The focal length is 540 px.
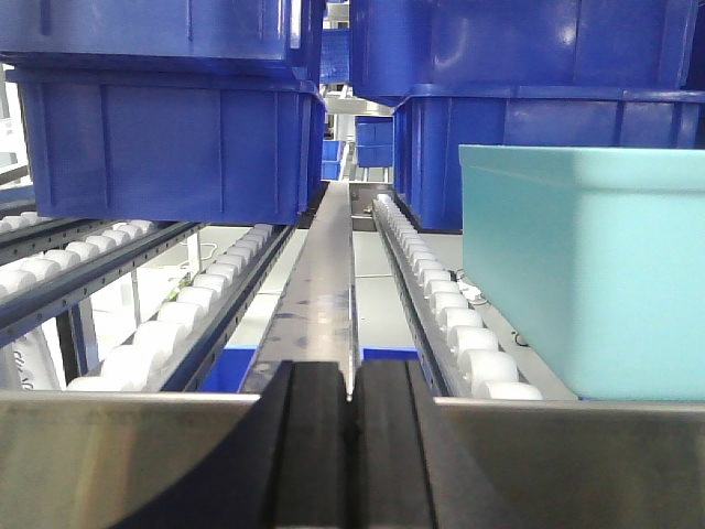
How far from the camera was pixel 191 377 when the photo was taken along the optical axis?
0.32 metres

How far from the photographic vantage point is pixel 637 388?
0.24 m

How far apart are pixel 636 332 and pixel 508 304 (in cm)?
12.6

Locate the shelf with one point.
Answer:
(332, 277)

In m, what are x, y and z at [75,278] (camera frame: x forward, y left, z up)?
(0.484, 0.231, -0.033)

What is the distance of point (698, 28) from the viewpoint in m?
0.67

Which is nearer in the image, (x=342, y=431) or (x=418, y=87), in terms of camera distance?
(x=342, y=431)

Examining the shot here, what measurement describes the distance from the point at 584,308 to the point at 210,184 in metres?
0.48

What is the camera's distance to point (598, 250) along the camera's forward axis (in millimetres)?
234

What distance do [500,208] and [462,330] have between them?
9.1 centimetres

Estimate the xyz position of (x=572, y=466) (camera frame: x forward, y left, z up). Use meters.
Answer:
(0.186, -0.079, -0.076)

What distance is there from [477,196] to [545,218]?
6.25 inches

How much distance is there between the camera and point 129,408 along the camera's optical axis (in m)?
0.19

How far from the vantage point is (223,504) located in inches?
2.63

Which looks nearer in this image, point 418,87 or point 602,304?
point 602,304

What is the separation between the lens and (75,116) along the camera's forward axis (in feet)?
2.04

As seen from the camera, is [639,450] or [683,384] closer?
[639,450]

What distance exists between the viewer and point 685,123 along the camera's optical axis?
0.61 metres
